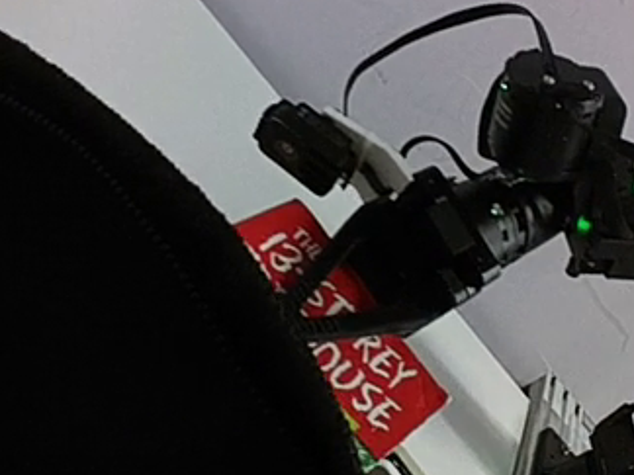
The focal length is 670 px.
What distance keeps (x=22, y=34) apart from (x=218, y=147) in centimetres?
22.3

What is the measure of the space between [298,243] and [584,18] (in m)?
0.52

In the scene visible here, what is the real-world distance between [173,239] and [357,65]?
28.63 inches

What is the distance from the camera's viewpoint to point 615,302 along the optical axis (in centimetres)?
75.8

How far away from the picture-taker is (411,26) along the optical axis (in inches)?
29.40

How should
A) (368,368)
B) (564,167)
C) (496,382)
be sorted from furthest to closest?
(496,382), (564,167), (368,368)

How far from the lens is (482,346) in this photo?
2.645ft

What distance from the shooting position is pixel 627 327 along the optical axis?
2.505ft

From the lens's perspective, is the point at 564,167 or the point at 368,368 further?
the point at 564,167

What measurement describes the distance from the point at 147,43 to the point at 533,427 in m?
0.62

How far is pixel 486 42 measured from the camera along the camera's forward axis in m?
0.72

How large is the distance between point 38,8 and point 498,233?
47.3 cm

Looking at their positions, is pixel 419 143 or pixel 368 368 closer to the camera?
pixel 368 368

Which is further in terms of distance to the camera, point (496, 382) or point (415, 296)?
point (496, 382)

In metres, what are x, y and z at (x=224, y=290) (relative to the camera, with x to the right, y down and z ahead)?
(-0.012, 0.007, 0.088)

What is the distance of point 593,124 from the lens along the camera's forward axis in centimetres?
34.8

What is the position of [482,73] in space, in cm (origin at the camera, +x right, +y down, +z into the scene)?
(18.9, -18.8, 73.3)

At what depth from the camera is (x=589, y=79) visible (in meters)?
0.36

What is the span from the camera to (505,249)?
35.8 cm

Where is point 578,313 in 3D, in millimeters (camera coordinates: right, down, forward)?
(323, 98, 783)

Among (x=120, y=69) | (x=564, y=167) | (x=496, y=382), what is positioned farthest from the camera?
(x=496, y=382)

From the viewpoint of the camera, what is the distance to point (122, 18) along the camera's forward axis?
0.66 meters

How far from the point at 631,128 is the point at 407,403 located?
522 mm
